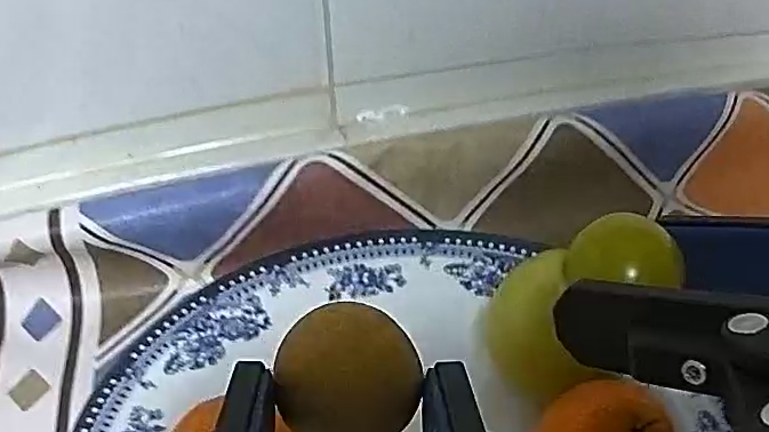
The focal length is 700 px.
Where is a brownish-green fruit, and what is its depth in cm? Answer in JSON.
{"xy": [345, 368], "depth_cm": 11.3}
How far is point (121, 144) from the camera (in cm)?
27.9
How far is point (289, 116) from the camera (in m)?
0.290
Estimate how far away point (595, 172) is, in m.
0.298
